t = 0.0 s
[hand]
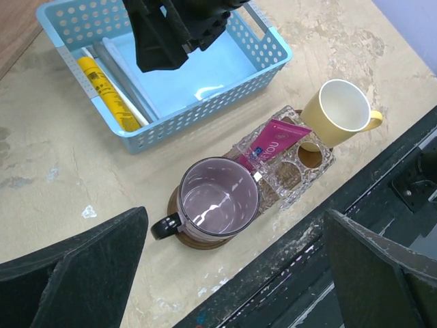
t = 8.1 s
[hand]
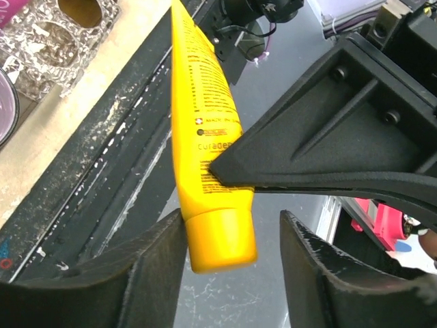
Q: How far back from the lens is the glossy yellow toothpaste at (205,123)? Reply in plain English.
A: Around 5.4 inches.
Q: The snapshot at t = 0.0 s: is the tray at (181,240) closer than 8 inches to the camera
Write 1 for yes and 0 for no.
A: 0
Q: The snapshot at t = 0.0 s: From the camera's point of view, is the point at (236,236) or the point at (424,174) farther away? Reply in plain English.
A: the point at (424,174)
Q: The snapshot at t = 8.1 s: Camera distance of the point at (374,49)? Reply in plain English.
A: It's roughly 4.6 inches from the lens.
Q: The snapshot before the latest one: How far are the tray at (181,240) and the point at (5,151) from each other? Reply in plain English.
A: Close to 9.9 inches.
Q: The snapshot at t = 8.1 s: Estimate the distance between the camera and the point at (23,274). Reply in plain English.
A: Approximately 12.8 inches.
